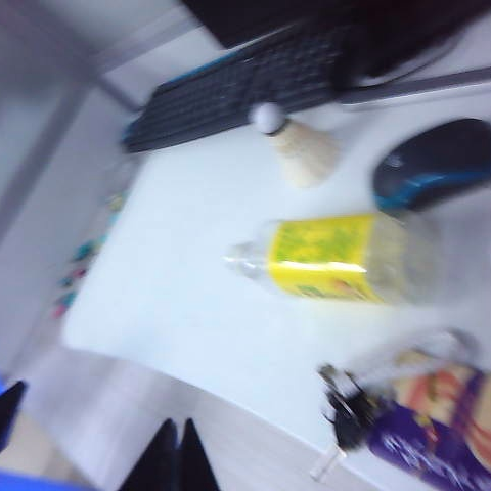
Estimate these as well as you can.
Wider than 10 cm? I mean the bottle near (377, 256).
Answer: No.
Which is at a greater distance from the camera, the black keyboard or the bottle near (377, 256)?
Answer: The black keyboard.
How far is the black keyboard near (286, 69) from the bottle near (377, 256) (cm)?
Answer: About 32.2 cm.
